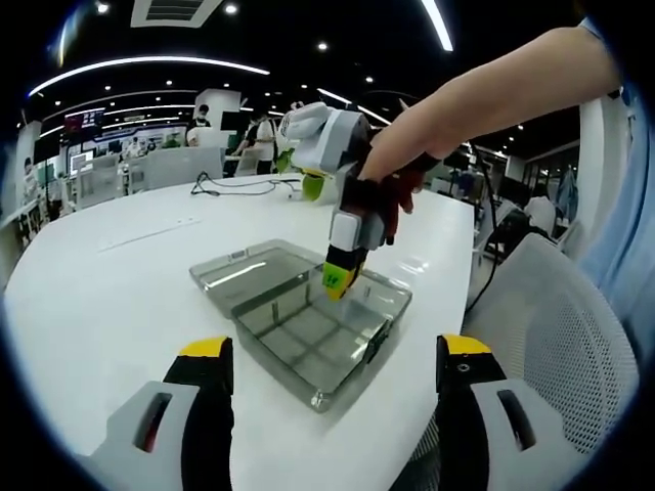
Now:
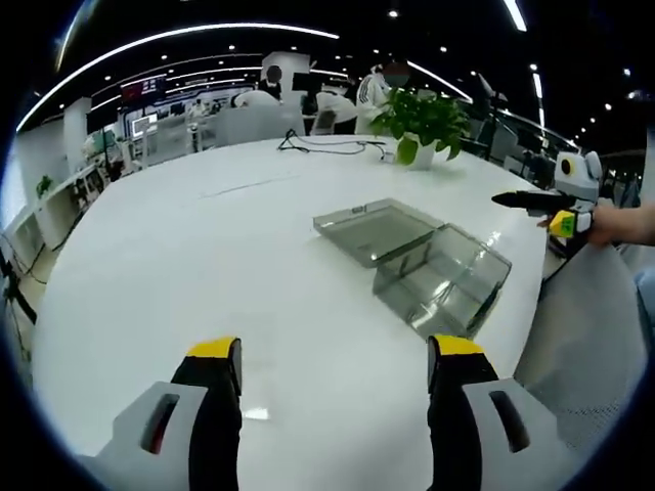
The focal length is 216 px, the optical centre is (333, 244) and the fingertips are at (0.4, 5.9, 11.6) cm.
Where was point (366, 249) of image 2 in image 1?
[234, 297]
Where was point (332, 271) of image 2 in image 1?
[204, 322]
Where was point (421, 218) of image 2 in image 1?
[306, 256]
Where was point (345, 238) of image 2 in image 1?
[217, 287]
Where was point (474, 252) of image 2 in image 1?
[364, 285]
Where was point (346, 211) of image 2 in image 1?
[225, 257]
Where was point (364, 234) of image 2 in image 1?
[239, 281]
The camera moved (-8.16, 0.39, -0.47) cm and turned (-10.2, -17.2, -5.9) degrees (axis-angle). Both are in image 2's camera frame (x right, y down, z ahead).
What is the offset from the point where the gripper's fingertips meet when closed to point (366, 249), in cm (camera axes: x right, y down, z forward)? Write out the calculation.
In image 1: (234, 297)
Lens distortion: too large to triangulate
Depth ≈ 24.9 cm
Right of the camera = (x − centre x) × depth / focal length = (366 − 333) × 24.9 / 216 = 3.8 cm
Down from the camera = (y − centre y) × depth / focal length = (249 − 244) × 24.9 / 216 = 0.6 cm
From the fingertips = (right, down, depth) − fingertips = (3.8, 0.6, 24.9) − (0.4, 5.9, 11.6) = (3.4, -5.3, 13.3) cm
Between the fingers? no
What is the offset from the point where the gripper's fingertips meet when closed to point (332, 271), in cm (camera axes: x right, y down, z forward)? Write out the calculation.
In image 1: (204, 322)
Lens distortion: too large to triangulate
Depth ≈ 25.6 cm
Right of the camera = (x − centre x) × depth / focal length = (332 − 333) × 25.6 / 216 = -0.1 cm
Down from the camera = (y − centre y) × depth / focal length = (271 − 244) × 25.6 / 216 = 3.2 cm
From the fingertips = (right, down, depth) − fingertips = (-0.1, 3.2, 25.6) − (0.4, 5.9, 11.6) = (-0.5, -2.7, 14.0) cm
Between the fingers? no
